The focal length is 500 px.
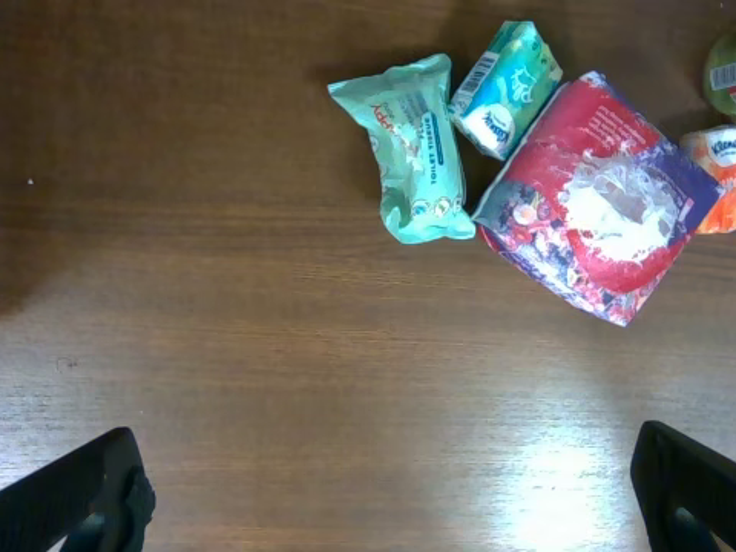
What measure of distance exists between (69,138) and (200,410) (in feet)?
0.684

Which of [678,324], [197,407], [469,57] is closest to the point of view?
[469,57]

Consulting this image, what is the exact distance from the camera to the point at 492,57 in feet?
1.058

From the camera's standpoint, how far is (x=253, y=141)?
348mm

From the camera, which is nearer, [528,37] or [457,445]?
[528,37]

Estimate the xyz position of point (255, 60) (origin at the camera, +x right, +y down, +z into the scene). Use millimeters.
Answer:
(-76, -145, 339)

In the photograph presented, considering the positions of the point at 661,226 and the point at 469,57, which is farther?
the point at 469,57

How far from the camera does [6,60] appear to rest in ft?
1.067

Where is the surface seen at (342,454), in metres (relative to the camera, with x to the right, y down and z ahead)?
(-0.020, 0.141, 0.394)

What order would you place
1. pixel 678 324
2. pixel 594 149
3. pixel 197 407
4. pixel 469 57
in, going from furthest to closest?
pixel 678 324 → pixel 197 407 → pixel 469 57 → pixel 594 149

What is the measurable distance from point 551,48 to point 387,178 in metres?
0.159

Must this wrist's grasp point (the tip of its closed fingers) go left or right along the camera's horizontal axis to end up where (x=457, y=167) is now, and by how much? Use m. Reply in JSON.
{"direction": "right", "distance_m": 0.055}

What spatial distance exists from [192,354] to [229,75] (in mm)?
198

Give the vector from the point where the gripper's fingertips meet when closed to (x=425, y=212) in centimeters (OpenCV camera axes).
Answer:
(3.4, -7.5, 22.3)

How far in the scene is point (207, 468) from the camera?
386 millimetres

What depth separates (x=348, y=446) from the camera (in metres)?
0.394

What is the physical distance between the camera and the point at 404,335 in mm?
382

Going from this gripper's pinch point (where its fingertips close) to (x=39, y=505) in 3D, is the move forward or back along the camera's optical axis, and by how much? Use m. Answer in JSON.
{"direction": "back", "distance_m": 0.025}

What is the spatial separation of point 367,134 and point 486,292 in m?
0.149

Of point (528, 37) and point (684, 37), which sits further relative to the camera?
point (684, 37)

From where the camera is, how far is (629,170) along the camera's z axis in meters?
0.311

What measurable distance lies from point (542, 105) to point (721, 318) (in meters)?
0.246

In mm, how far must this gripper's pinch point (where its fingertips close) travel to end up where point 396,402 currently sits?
304

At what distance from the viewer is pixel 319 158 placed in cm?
35.4

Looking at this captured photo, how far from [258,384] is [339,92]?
0.217 metres

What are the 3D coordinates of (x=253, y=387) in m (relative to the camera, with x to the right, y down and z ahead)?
(-0.085, 0.084, 0.378)

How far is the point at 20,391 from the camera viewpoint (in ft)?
1.188
